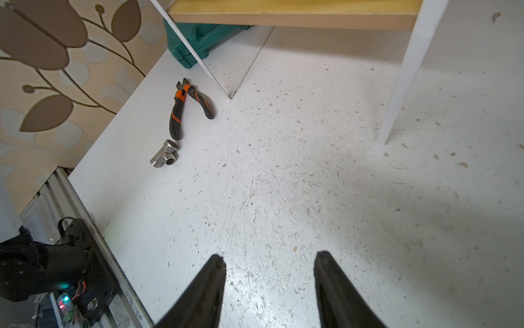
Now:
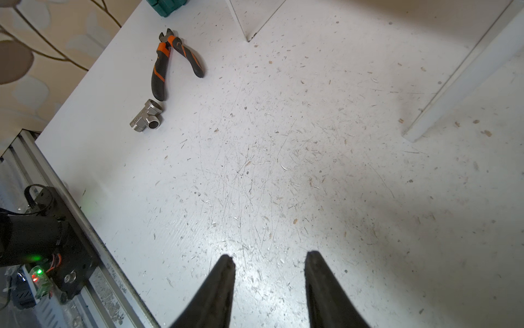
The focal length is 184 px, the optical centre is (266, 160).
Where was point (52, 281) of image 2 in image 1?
[76, 308]
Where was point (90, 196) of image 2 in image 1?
[113, 227]
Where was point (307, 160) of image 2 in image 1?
[304, 191]
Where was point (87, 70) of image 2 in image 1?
[115, 113]
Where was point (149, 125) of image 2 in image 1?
[166, 161]
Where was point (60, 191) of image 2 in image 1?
[88, 222]
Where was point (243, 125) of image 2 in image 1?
[247, 161]
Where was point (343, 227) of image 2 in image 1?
[339, 254]
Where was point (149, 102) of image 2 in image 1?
[167, 142]
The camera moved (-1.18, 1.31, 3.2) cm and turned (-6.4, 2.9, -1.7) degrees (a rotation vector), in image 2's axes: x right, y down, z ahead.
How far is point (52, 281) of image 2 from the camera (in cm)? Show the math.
In image 1: (76, 308)
Lens distortion: small, but non-square pixels can throw off triangulation
Estimated depth ≈ 26.8 cm
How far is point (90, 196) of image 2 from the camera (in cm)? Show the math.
In image 1: (113, 227)
Lens distortion: small
With the camera's turn undone = (113, 227) rotated by (6.4, -2.9, 1.7) degrees = (100, 202)
Shift in x = 100 - 90 = 10 px
Pixels from centre = 100 - 266 = -166 px
Depth = (focal length · move right - pixels from centre · move ahead) / shift = (184 · (-1.18) - (-166) · 3.2) / 10 = (-217.12 - (-531.2)) / 10 = 314.08 / 10 = 31.4 cm
